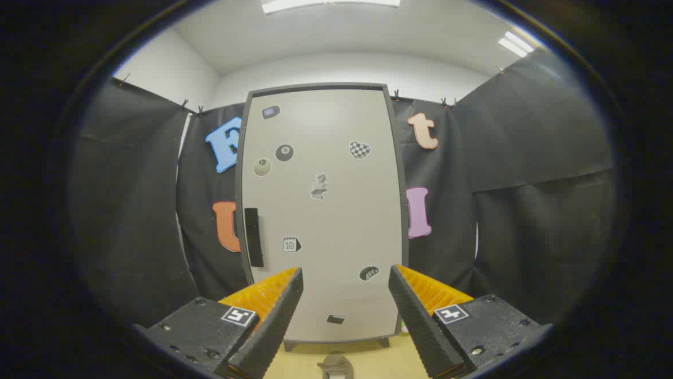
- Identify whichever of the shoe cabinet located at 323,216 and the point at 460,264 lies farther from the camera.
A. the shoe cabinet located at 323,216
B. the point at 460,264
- B
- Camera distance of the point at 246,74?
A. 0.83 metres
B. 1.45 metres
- B
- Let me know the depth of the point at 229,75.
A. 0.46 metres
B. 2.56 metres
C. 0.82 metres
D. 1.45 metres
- D
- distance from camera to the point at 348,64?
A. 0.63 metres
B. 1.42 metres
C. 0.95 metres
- B
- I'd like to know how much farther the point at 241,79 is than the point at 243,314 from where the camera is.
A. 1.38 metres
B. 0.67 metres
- A
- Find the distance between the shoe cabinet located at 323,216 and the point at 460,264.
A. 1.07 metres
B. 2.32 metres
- A
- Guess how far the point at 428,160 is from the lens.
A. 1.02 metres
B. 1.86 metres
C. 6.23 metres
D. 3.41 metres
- A
